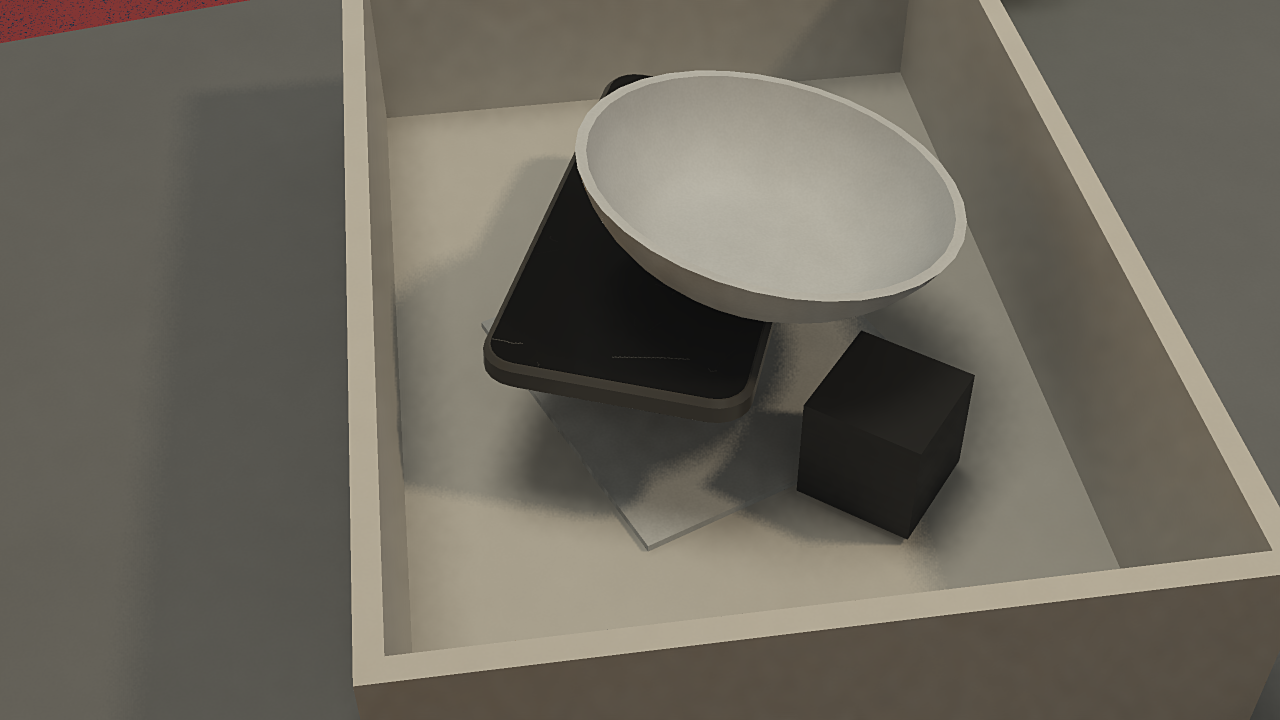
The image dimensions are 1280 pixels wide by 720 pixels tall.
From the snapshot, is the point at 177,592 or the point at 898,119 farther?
the point at 898,119

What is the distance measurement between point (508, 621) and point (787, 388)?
0.113 meters

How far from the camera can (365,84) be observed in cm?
47.6

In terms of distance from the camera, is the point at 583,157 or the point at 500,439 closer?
the point at 583,157

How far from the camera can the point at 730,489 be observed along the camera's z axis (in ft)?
1.494

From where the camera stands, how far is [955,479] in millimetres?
460

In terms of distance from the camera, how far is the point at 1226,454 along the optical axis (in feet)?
1.209

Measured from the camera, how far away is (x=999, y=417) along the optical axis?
477 millimetres

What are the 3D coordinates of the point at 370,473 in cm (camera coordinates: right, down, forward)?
(-6.0, 2.5, 36.7)

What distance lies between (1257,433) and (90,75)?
0.426 meters

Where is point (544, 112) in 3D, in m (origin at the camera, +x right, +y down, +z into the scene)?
(-0.034, -0.088, 0.588)

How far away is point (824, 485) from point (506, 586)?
90 mm

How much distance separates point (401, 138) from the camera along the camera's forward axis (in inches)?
22.74

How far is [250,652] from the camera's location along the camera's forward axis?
1.391 ft

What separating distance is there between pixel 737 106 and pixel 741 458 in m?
0.104

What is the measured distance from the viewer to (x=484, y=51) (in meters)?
0.573

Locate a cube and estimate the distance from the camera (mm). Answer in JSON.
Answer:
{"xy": [883, 433], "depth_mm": 424}

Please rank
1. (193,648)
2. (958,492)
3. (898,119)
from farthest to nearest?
(898,119), (958,492), (193,648)
